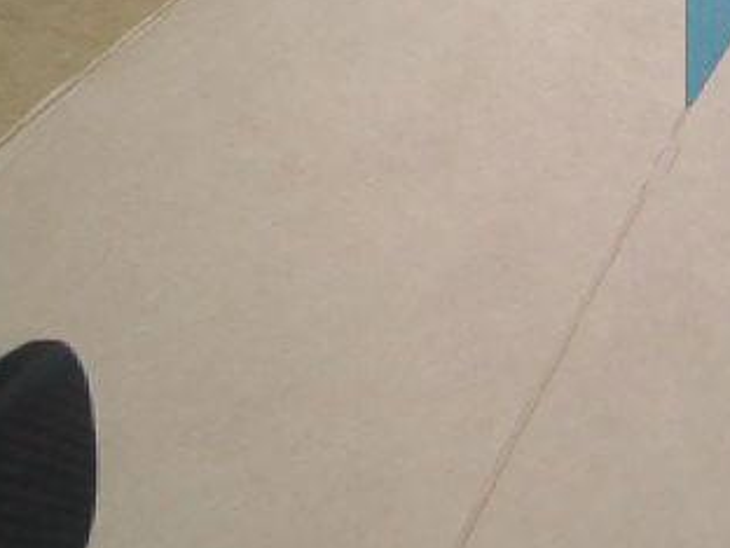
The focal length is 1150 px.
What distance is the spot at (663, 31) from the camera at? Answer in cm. 45.5
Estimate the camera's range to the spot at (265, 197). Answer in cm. 38.2
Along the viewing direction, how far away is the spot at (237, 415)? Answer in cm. 33.3
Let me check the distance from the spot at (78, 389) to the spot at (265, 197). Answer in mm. 259
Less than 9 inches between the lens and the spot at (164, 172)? No.
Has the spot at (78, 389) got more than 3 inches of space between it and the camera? Yes.
